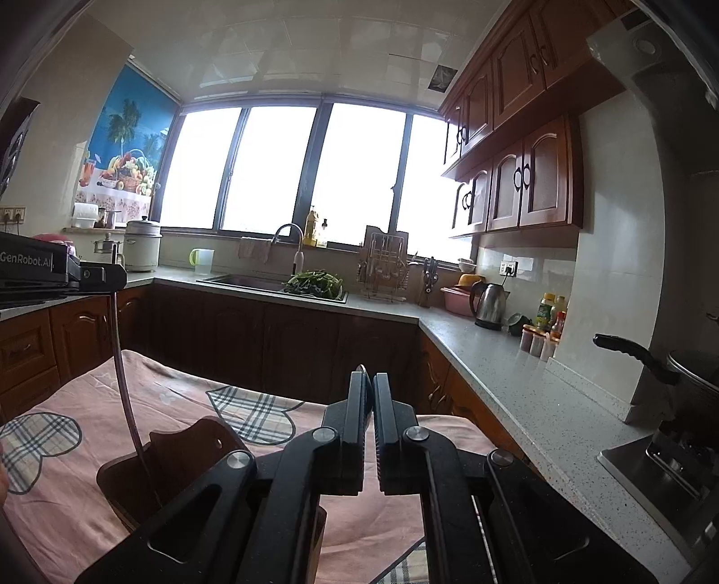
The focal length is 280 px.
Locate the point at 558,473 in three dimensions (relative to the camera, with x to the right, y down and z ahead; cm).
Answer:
(27.5, 23.6, 26.9)

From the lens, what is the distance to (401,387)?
1282 mm

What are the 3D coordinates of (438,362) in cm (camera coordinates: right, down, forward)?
(25.3, 19.0, 92.9)

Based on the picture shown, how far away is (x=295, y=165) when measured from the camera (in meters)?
1.839

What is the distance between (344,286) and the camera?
171.3cm

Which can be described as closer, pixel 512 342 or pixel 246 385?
pixel 512 342

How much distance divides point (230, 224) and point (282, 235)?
0.529 m

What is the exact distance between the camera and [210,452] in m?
0.133

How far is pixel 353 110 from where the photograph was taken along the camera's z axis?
177.1 cm

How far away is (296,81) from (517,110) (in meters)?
1.660

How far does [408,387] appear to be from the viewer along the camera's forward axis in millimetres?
1221

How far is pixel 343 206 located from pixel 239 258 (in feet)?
2.682

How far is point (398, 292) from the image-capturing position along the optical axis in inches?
64.59

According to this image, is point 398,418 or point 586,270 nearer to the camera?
point 398,418

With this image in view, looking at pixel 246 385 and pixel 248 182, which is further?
pixel 248 182

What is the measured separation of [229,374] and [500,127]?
5.669 feet

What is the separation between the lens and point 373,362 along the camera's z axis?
4.240 feet
